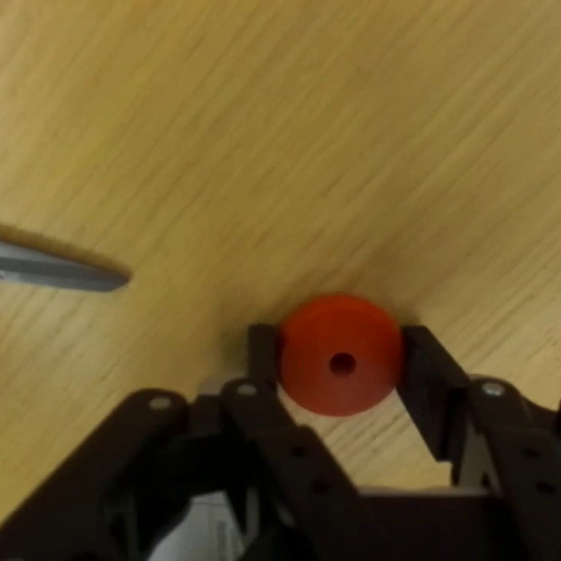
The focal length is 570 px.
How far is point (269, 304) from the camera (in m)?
0.165
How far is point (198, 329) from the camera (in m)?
0.167
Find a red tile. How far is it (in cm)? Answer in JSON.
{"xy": [342, 389], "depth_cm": 16.4}
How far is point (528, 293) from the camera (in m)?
0.167
